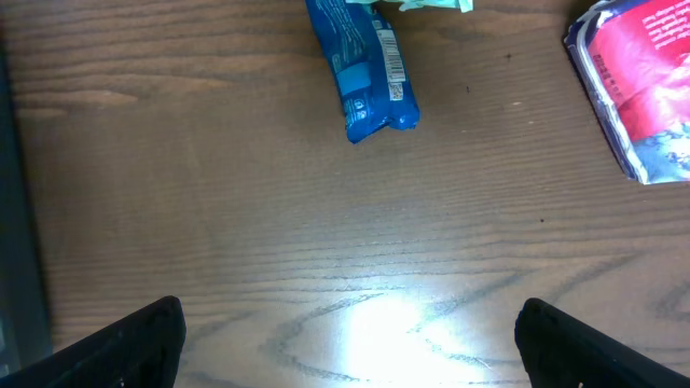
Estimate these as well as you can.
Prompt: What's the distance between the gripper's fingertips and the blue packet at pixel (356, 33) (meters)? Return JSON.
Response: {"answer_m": 0.197}

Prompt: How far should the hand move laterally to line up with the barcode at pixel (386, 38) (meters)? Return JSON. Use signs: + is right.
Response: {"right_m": 0.026}

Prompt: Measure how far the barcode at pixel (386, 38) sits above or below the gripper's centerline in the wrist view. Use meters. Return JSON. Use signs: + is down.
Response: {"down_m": -0.063}

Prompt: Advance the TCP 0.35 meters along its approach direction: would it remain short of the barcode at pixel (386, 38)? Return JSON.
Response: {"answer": false}

